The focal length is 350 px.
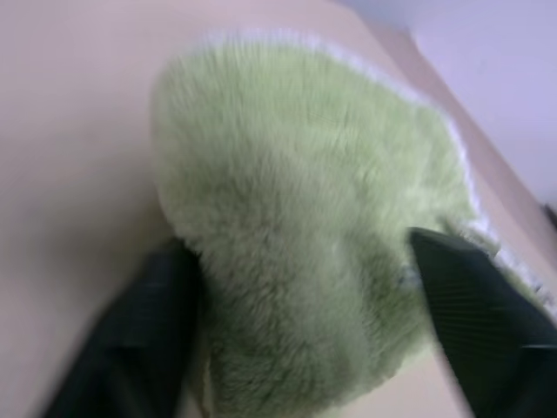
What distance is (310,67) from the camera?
10.5 cm

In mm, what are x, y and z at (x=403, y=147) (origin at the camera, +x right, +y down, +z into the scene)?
(48, -24, 131)

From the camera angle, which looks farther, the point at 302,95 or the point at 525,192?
the point at 525,192

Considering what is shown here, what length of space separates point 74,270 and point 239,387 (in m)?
0.058

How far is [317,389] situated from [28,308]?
75 millimetres

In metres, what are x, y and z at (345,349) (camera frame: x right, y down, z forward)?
(0.017, 0.035, 0.085)

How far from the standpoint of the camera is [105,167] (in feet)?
0.394

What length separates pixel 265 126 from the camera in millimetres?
86

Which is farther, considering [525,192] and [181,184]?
[525,192]

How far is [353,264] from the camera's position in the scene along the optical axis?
0.096 metres

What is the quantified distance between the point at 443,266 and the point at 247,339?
1.97 inches

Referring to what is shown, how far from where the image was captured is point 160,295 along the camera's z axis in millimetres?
69

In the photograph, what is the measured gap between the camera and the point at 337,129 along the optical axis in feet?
0.348

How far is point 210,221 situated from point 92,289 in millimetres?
45

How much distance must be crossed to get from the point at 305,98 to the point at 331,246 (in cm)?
4.4

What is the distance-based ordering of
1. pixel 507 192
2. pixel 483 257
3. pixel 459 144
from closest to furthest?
pixel 483 257 → pixel 459 144 → pixel 507 192

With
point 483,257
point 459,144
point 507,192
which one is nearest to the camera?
point 483,257

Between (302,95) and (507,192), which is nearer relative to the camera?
(302,95)

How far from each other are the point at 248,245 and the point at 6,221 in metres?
0.070

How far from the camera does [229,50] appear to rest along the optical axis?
89 mm

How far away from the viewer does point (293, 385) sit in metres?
0.077

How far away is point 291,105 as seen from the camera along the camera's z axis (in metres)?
0.095

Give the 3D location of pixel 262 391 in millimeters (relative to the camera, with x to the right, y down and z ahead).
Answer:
(-4, 41, 77)
